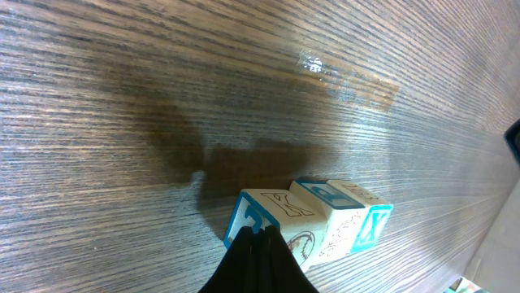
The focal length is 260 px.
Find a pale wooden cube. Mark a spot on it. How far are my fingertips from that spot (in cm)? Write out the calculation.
Where the fingertips would meet: at (258, 240), depth ~ 9.5 cm
Pale wooden cube: at (266, 207), depth ~ 10.8 cm
Forward = object depth - fingertip depth = 10.8 - 9.5 = 1.3 cm
Right of the fingertips ~ 0.3 cm
Down from the fingertips ~ -0.9 cm
Straight-line distance = sqrt(forward**2 + right**2 + down**2) = sqrt(1.3**2 + 0.3**2 + (-0.9)**2) = 1.6 cm
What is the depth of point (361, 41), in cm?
13.1
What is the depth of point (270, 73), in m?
0.107
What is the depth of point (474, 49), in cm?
21.3
